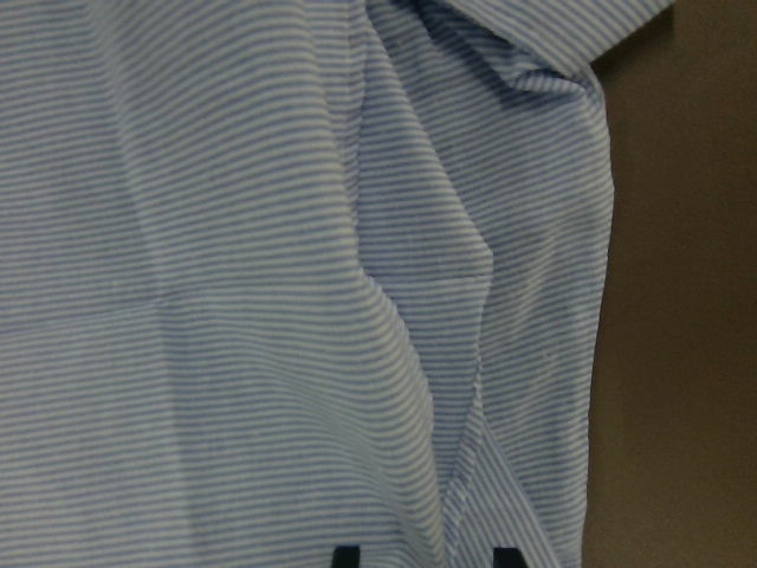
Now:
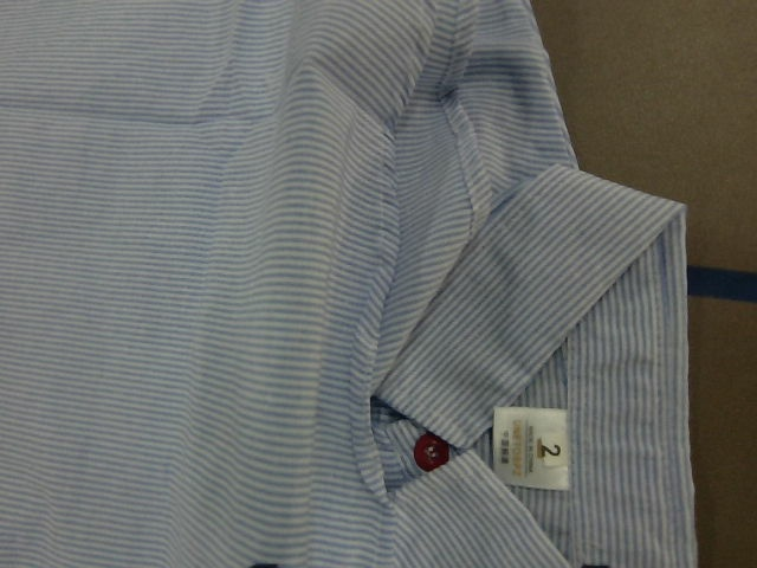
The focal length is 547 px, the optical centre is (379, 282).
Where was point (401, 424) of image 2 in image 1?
out of view
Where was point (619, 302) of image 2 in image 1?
out of view
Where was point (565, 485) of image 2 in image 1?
out of view
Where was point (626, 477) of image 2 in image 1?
out of view
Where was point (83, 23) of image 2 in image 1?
out of view
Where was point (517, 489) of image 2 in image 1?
out of view
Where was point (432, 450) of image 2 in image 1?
out of view
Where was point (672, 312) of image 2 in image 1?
out of view
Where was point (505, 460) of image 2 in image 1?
out of view
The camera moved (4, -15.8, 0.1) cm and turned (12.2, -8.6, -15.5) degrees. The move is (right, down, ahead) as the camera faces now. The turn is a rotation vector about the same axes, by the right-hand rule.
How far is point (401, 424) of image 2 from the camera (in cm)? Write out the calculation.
Same point in image 1: out of view, so can't triangulate
Depth ≈ 18.9 cm
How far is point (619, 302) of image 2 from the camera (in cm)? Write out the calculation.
Same point in image 1: out of view, so can't triangulate
Depth ≈ 18.0 cm
